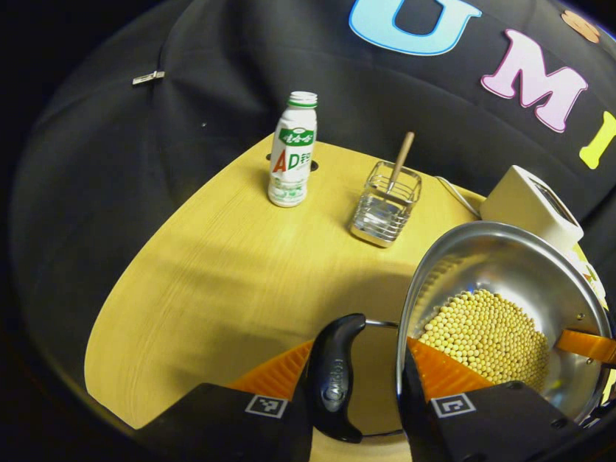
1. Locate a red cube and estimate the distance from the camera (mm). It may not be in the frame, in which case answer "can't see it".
can't see it
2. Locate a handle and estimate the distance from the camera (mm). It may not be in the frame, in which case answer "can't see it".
(x=334, y=377), 86 mm
